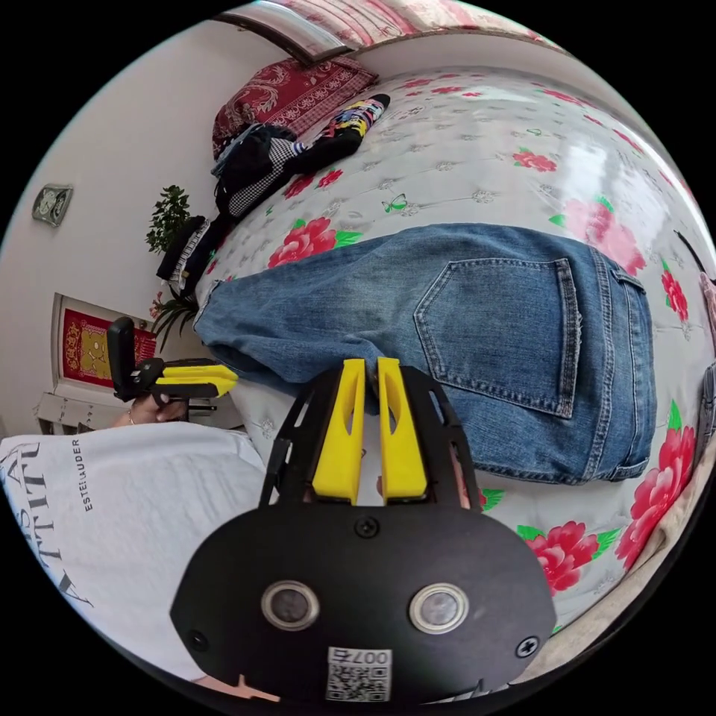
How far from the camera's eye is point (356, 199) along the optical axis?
36.6cm

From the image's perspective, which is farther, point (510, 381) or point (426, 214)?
point (426, 214)

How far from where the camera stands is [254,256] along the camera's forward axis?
0.538 metres

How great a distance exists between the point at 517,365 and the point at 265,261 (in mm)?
589

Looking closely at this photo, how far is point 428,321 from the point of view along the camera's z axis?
0.219m

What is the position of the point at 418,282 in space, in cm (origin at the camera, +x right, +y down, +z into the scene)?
(6.8, -10.3, 23.5)

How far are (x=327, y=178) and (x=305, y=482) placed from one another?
0.707m

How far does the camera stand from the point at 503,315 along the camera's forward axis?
0.593 ft

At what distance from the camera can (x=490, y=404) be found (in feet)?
0.579

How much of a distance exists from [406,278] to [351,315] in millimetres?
86

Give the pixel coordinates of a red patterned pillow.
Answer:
(291, 86)

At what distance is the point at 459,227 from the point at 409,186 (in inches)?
7.23

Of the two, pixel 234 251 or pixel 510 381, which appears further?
pixel 234 251

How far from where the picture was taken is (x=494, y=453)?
161 mm

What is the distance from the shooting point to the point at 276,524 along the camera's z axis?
0.044 m

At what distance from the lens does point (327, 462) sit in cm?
6.8

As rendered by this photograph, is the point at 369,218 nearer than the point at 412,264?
No

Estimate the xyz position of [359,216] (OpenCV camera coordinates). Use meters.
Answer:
(-0.005, -0.294, 0.349)

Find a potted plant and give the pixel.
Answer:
[168, 216]
